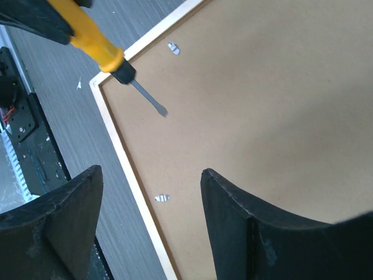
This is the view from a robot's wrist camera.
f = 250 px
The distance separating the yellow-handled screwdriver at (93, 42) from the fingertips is 8.0 centimeters.
